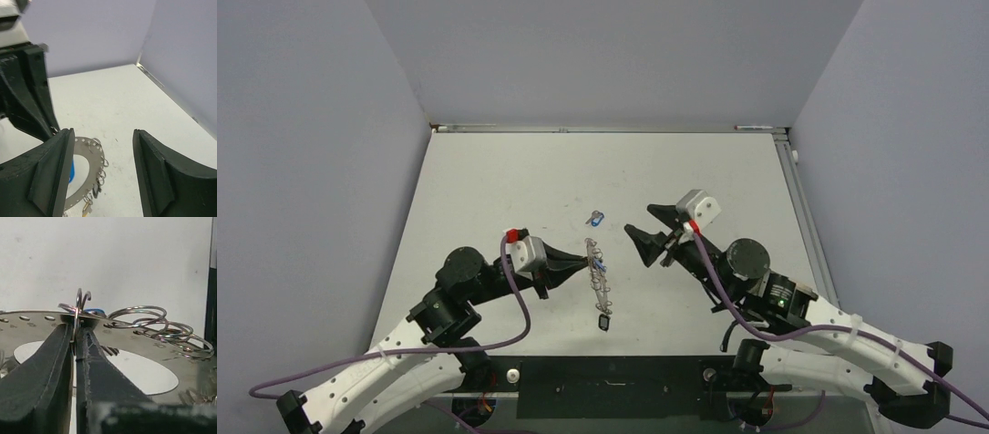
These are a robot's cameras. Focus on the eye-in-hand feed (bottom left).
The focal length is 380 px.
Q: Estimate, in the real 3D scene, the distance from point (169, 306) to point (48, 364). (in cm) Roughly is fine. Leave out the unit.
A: 46
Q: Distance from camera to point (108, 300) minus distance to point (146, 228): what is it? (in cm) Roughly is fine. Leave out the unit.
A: -10
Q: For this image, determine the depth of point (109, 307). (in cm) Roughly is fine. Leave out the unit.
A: 54
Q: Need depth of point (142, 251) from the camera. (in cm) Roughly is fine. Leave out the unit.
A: 62
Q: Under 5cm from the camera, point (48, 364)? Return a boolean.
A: false
